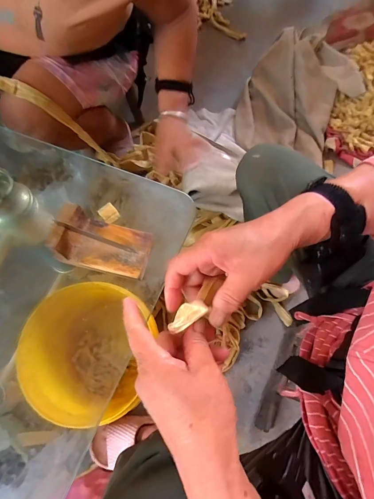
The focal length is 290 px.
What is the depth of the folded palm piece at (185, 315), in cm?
25.3
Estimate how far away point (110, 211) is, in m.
0.404
